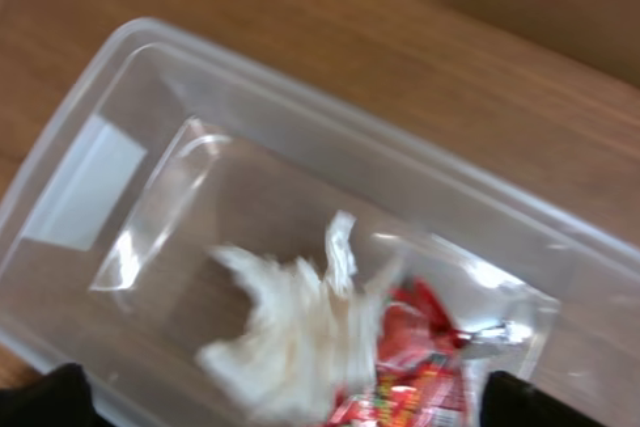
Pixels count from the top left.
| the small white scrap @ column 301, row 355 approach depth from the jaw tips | 0.13 m |
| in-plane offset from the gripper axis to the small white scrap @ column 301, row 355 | right by 0.01 m, then down by 0.10 m |
